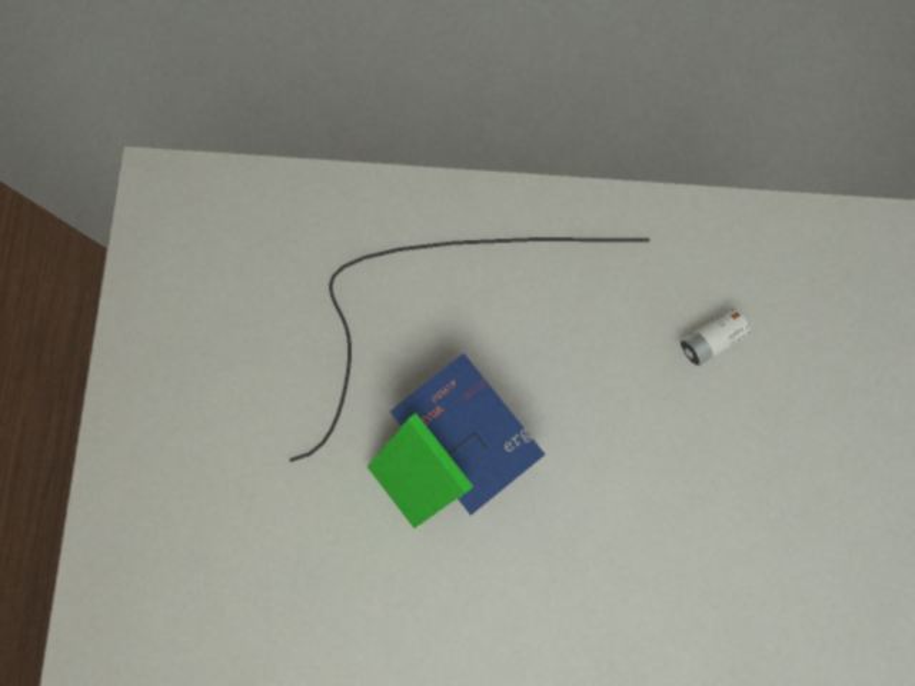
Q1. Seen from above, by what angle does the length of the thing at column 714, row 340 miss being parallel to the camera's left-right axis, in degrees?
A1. 32

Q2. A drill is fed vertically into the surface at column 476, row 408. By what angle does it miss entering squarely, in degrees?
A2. 0

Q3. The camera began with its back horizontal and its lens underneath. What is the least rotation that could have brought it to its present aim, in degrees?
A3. 10

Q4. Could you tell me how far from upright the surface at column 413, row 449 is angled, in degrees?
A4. 26

